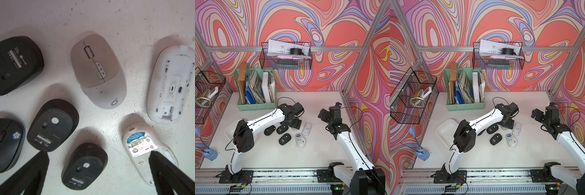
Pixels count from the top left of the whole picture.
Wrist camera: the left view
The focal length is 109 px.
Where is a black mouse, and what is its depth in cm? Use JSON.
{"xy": [84, 165], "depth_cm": 17.6}
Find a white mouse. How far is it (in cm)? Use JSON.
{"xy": [139, 148], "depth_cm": 17.7}
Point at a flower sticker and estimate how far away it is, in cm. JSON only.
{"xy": [16, 135], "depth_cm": 17.9}
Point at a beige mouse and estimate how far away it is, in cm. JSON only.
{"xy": [96, 70], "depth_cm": 15.3}
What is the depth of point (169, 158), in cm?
16.9
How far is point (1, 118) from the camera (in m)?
0.191
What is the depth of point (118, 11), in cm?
16.0
